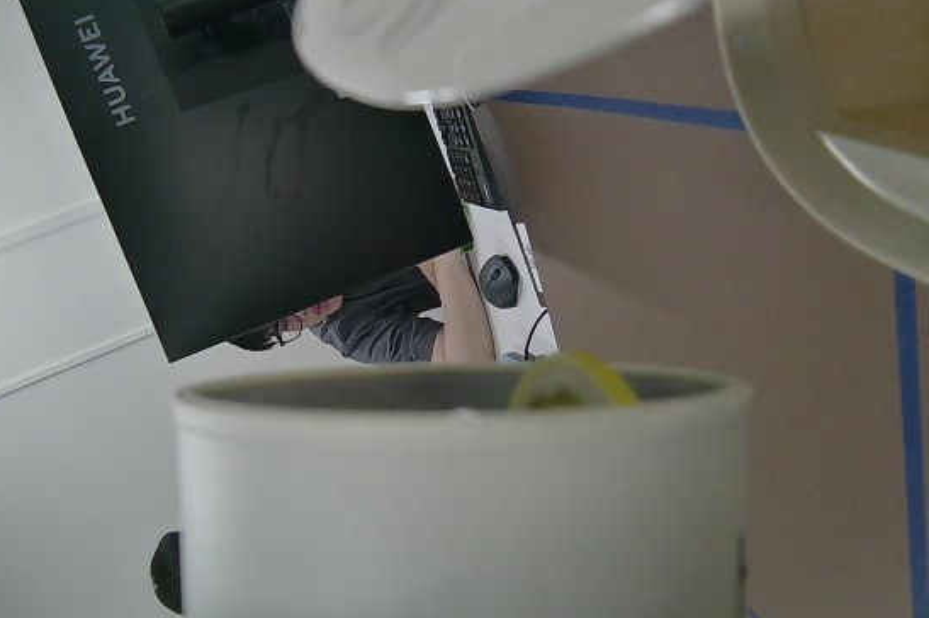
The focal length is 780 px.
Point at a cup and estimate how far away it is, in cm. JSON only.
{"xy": [422, 562], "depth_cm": 9.6}
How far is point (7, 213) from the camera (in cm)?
235.2
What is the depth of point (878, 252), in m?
0.16
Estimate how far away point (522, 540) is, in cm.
9.7
